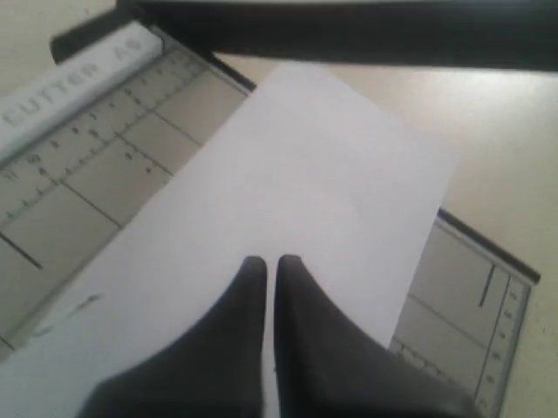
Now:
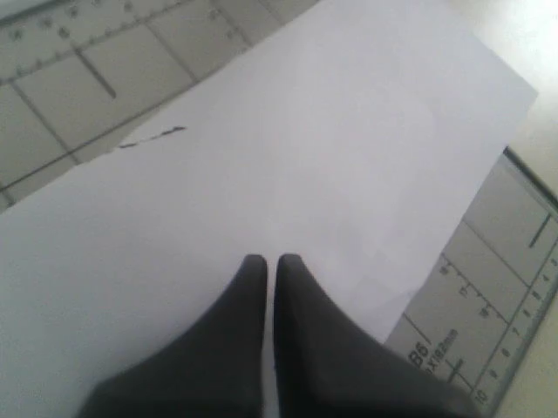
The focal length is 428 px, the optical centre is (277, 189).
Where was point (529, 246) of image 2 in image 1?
[479, 305]
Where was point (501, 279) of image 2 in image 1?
[458, 348]
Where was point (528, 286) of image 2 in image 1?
[487, 349]
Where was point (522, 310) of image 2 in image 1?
[485, 377]
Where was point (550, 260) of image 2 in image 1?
[503, 314]
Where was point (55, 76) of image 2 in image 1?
out of view
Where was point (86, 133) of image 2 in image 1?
[15, 315]
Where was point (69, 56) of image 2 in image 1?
out of view
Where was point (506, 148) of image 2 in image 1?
[438, 208]
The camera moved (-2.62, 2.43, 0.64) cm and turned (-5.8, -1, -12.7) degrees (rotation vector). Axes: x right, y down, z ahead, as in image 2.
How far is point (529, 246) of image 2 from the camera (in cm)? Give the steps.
In image 1: (479, 305)
Lens distortion: small
With the camera's turn undone = (479, 305) rotated by (5.8, 1, 12.7) degrees = (457, 302)
Shift in x = 457 − 529 = -72 px
Pixels from centre = 457 − 277 = 180 px
Depth = (focal length × move right − pixels from centre × move ahead) ÷ shift = (428 × (-2.62) − 180 × 0.64) ÷ (-72) = (-1121.36 − 115.2) ÷ (-72) = -1236.56 ÷ (-72) = 17.2 cm
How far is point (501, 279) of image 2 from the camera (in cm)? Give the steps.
In image 1: (458, 348)
Lens distortion: small
With the camera's turn undone = (458, 348) rotated by (5.8, 1, 12.7) degrees = (426, 337)
Shift in x = 426 − 501 = -75 px
Pixels from centre = 426 − 277 = 149 px
Depth = (focal length × move right − pixels from centre × move ahead) ÷ shift = (428 × (-2.62) − 149 × 0.64) ÷ (-75) = (-1121.36 − 95.36) ÷ (-75) = -1216.72 ÷ (-75) = 16.2 cm
